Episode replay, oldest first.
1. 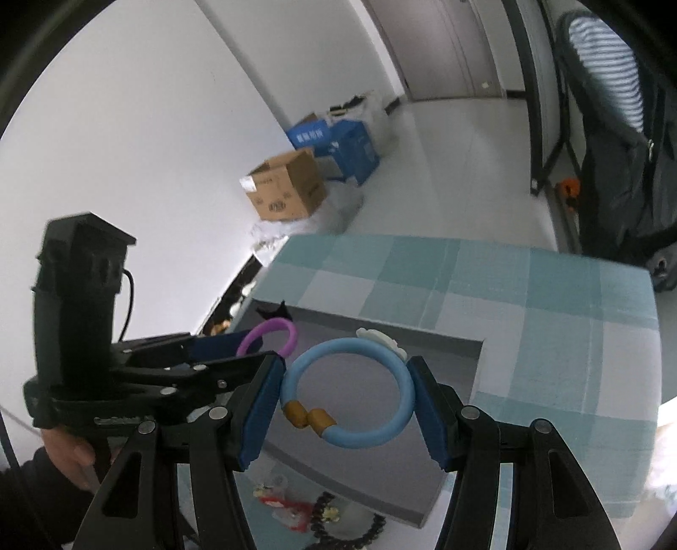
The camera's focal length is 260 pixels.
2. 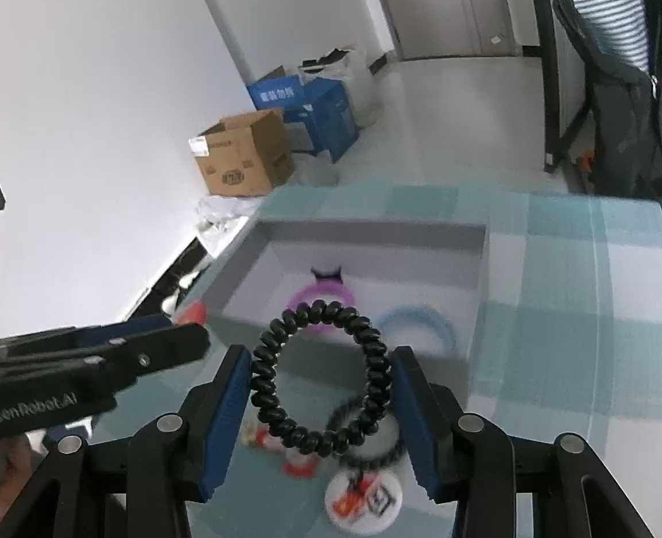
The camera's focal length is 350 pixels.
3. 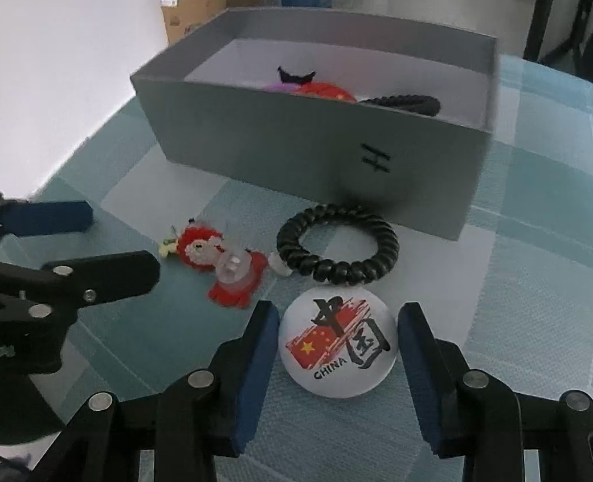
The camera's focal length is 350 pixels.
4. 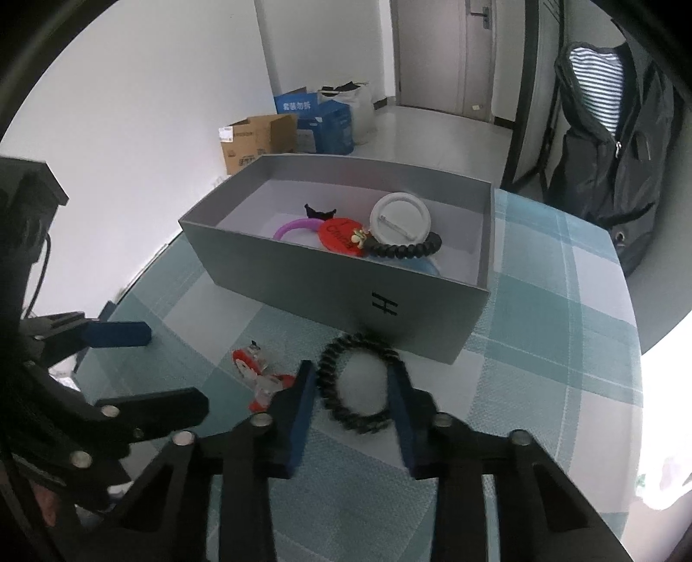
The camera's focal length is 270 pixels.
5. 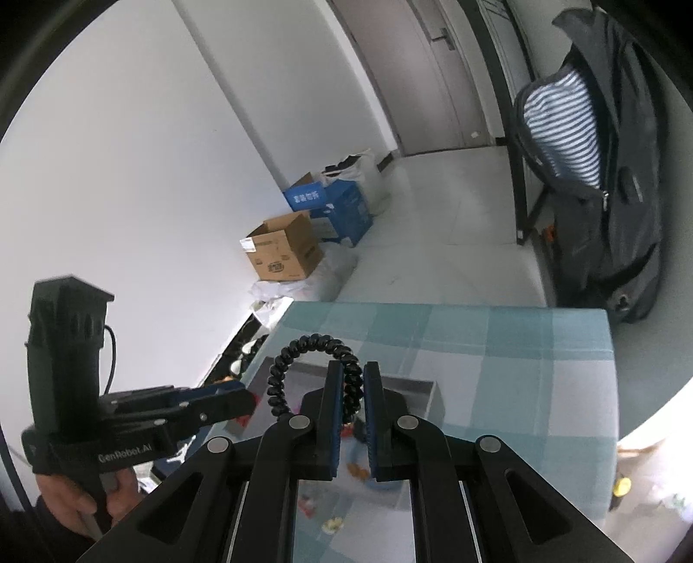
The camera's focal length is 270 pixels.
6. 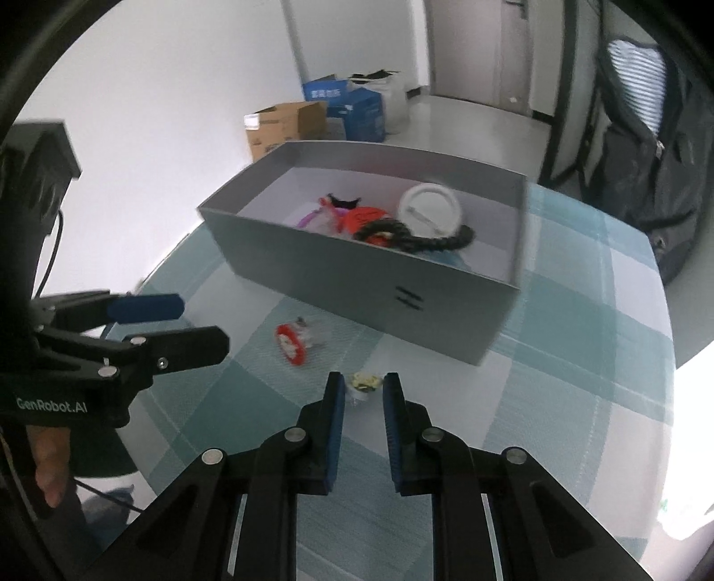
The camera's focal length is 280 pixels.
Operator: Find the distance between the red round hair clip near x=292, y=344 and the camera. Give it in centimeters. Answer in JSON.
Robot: {"result_cm": 13.6}
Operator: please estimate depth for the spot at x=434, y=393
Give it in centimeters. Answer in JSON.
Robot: {"result_cm": 12.8}
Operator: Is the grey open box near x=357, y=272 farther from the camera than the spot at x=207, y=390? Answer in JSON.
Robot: {"result": false}
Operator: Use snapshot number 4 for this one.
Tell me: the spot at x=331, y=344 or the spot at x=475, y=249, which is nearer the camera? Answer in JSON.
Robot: {"result": "spot at x=331, y=344"}
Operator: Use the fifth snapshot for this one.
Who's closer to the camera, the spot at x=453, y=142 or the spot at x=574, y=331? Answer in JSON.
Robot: {"result": "spot at x=574, y=331"}
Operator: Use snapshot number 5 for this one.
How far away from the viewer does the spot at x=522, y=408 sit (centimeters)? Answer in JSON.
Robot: {"result_cm": 18.3}
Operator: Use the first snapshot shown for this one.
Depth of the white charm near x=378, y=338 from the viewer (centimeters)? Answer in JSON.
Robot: {"result_cm": 12.2}
